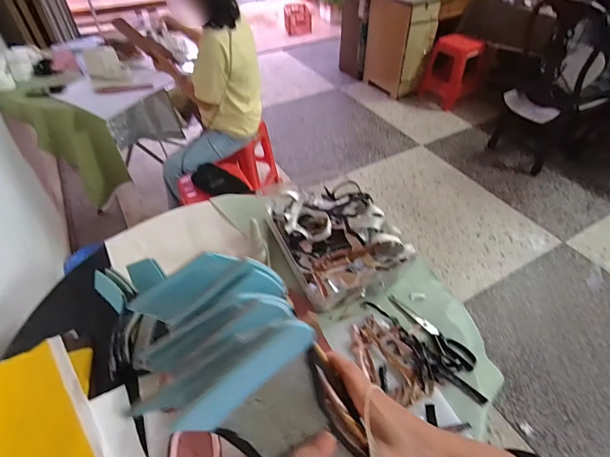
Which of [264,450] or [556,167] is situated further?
[556,167]

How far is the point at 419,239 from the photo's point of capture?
6.098 ft

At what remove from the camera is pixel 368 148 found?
240.3cm

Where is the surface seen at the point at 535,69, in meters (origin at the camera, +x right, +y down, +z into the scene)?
(1.319, -0.907, 2.051)

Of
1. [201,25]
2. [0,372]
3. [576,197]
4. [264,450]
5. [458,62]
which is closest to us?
[264,450]

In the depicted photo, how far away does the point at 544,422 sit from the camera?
1.286 m

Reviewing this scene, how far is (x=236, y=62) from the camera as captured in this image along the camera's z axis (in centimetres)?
144.9

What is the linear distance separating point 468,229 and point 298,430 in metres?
1.899

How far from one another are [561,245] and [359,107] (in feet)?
5.447

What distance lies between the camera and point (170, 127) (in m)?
1.668

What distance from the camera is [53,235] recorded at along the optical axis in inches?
62.59

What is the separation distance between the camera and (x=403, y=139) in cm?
244.8

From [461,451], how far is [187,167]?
4.845ft

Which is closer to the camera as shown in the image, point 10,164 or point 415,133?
point 10,164

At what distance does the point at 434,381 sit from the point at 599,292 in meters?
1.464

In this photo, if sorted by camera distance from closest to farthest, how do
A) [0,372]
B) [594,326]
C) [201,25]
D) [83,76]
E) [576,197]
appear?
[0,372], [201,25], [594,326], [83,76], [576,197]

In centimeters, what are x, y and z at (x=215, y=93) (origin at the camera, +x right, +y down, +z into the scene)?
(-36.5, -55.4, 146.9)

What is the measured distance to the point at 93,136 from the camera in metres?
1.562

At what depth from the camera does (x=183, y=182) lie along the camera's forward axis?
1.559 meters

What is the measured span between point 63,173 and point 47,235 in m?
0.805

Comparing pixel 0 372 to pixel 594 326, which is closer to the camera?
pixel 0 372

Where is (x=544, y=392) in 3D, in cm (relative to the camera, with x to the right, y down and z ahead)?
(89.5, 61.5, 134.4)

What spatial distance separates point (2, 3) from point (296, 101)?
5.907ft
